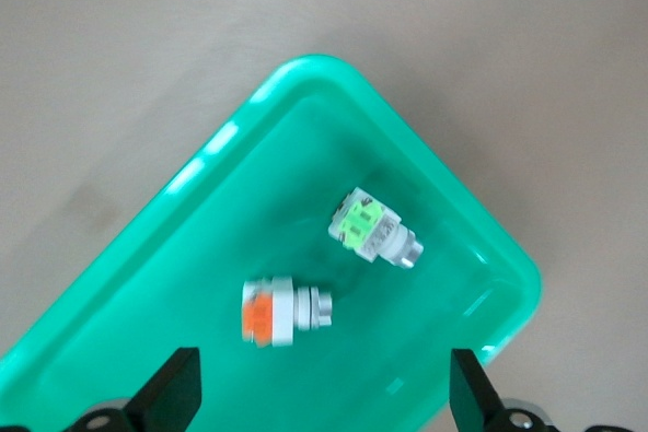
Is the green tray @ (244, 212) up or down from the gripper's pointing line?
Up
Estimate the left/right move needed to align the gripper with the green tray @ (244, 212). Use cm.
6.8 cm left
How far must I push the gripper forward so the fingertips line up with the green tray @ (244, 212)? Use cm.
Approx. 14.4 cm
